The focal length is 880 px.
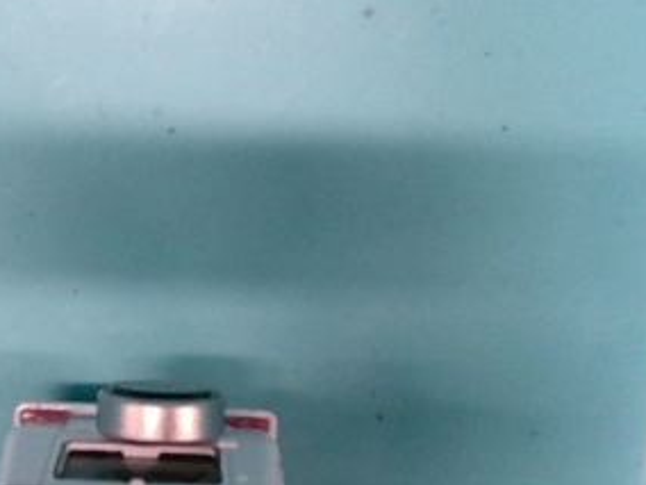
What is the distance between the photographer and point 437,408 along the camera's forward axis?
0.20 m

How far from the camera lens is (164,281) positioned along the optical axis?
0.18 m

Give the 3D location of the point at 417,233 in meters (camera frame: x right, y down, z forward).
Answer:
(0.019, -0.002, 0.188)

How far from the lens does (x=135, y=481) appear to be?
12.8 cm

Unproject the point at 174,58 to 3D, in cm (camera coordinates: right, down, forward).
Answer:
(-2.9, -3.6, 16.9)

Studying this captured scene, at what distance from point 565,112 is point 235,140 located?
6.8cm

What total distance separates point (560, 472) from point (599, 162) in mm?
71

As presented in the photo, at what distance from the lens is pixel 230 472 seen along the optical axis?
5.29 inches

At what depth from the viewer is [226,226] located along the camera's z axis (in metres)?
0.18

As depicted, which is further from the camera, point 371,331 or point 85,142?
point 371,331

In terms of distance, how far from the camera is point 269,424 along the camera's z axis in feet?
0.52

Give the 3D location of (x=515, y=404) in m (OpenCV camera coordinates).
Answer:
(0.042, 0.036, 0.203)

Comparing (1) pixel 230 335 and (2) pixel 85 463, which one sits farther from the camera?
(1) pixel 230 335

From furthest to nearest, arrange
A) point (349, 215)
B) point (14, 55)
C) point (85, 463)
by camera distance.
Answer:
point (349, 215), point (14, 55), point (85, 463)

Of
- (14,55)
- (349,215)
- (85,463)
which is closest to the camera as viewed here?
(85,463)

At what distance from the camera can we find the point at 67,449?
0.440 feet

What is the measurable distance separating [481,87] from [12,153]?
0.09m

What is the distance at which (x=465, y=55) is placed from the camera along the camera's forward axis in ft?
0.60

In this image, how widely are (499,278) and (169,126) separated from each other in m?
0.08

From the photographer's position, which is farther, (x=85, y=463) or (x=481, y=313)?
(x=481, y=313)

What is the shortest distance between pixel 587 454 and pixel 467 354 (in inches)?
1.58

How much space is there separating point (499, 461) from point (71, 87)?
12.5 centimetres

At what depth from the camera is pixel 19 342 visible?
175 mm
